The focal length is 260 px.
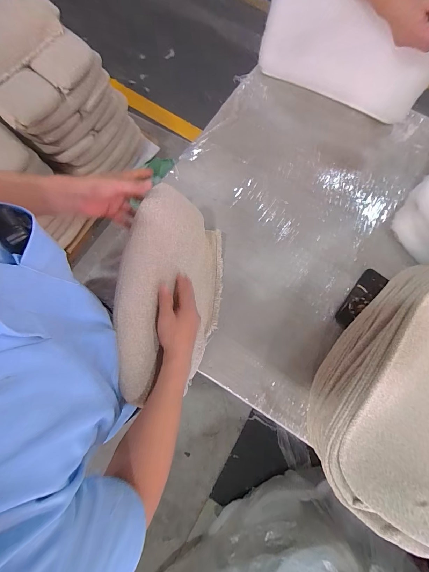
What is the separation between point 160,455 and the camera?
385mm

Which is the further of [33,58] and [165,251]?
[33,58]

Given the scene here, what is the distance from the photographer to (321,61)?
0.755m

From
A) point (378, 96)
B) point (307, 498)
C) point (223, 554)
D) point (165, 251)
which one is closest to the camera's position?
point (165, 251)

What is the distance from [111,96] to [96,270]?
100.4 cm

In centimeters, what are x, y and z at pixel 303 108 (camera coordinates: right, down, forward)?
(27.7, -55.4, 82.0)

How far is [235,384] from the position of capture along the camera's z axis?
0.630 m

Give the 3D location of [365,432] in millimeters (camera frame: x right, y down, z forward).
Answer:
(260, 252, 453)

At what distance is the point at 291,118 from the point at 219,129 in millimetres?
227

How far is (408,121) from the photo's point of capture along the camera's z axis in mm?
811

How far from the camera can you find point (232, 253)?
701 mm

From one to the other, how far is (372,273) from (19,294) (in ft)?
2.419

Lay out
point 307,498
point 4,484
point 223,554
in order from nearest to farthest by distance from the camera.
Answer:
point 4,484 → point 223,554 → point 307,498

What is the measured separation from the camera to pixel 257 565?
77.8 cm

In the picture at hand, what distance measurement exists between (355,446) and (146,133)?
1762 millimetres

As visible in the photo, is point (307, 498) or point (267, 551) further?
point (307, 498)

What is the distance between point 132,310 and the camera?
469mm

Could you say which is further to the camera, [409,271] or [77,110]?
[77,110]

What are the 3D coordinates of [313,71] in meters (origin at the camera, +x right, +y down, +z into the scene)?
(0.296, -0.642, 0.790)

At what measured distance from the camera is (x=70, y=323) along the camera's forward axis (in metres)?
0.306

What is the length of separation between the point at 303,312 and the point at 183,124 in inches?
64.42

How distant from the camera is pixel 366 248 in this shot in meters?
0.704

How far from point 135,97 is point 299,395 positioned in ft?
6.653
